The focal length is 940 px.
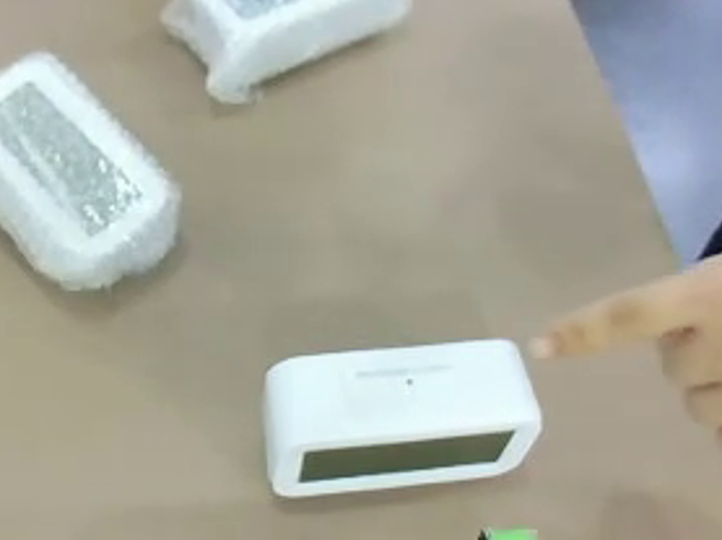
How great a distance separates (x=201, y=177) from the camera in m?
0.61

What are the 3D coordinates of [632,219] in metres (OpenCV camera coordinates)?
(0.188, -0.035, 0.638)

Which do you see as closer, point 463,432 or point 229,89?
point 463,432

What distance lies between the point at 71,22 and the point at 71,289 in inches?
9.60

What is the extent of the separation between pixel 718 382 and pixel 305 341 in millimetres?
265

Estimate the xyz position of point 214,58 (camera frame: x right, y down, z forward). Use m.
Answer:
(-0.098, -0.146, 0.637)

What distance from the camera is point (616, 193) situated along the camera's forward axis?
0.65m

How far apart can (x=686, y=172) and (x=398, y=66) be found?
4.665 feet

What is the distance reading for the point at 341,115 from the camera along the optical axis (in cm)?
65.4

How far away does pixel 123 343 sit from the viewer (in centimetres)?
53.2

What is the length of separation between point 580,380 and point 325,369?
18.0cm

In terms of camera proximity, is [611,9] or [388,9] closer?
[388,9]

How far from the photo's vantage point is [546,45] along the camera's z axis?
72.6 centimetres

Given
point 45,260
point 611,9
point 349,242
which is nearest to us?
point 45,260

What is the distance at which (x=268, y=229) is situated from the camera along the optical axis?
0.59 metres

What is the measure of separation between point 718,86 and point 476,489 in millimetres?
1874

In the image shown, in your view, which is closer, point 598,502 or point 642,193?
point 598,502

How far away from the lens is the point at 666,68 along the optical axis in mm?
2126

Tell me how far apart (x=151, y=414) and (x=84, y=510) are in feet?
0.22

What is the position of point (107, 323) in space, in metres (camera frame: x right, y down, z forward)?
(-0.147, 0.031, 0.540)

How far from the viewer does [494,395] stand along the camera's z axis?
466 mm

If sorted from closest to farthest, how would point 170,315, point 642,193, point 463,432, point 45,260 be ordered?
point 463,432 < point 45,260 < point 170,315 < point 642,193

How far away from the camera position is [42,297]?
543mm
